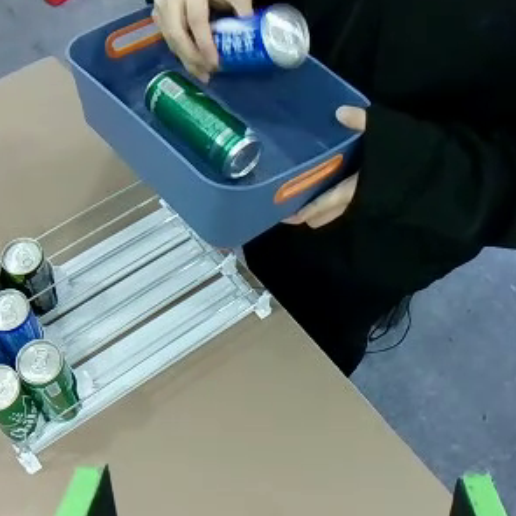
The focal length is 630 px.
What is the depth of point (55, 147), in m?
0.954
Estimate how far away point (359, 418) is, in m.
0.787
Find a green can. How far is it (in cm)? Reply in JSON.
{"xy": [200, 121], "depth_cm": 59.8}
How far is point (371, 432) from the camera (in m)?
0.781
